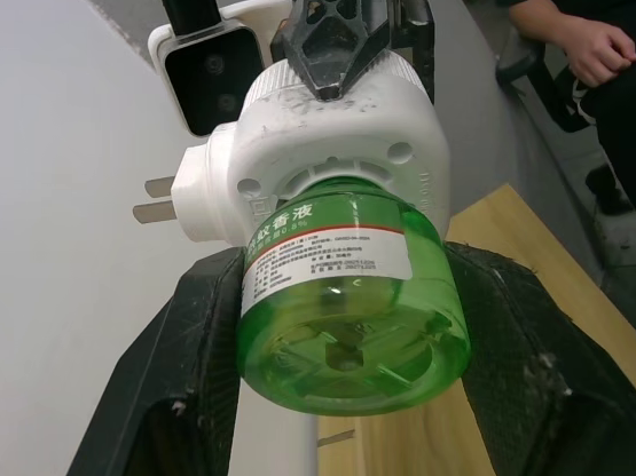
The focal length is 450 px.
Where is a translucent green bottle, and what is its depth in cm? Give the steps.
Position in the image: (351, 330)
Endpoints: (243, 296), (457, 296)
Span in the image = 457 - 243 = 214 px
True span ≈ 3.6 cm
Distance = focal length × true span / span in the image = 450 × 3.6 / 214 = 7.6 cm
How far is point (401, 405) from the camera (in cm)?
8.7
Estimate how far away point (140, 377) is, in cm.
6.1
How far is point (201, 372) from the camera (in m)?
0.061
